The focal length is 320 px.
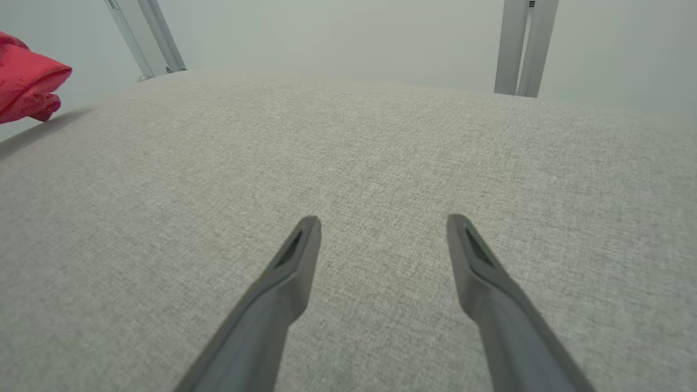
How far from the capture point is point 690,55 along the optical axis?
0.376m

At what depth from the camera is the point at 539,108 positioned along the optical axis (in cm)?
23.8

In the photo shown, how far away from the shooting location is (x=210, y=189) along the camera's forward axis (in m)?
0.204

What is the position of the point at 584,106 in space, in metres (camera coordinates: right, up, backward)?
(0.189, 0.072, -0.240)

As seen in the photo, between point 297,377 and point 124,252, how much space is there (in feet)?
0.407

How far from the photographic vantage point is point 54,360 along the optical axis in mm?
133

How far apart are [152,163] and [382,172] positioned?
176mm

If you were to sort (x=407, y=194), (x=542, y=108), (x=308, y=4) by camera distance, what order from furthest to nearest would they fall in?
(x=308, y=4), (x=542, y=108), (x=407, y=194)

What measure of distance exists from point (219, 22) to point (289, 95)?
0.733 m

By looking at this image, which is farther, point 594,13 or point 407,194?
point 594,13

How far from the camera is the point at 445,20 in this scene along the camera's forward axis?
0.550 meters

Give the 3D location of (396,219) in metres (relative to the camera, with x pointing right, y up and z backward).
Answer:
(0.024, -0.011, -0.156)

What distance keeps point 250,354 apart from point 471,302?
0.182ft

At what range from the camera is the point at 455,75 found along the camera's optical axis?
1.958 feet

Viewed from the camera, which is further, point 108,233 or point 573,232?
point 108,233

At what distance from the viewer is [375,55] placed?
0.670 meters

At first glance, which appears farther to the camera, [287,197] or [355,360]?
[287,197]

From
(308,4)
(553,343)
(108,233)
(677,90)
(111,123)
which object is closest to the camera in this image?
(553,343)

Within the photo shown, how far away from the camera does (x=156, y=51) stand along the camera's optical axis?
1055 mm

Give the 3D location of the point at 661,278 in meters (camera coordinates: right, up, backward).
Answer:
(0.119, -0.031, -0.109)

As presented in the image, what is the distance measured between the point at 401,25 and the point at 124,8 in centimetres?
86.5

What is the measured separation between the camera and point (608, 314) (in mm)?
103

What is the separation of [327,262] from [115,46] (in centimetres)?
115.7
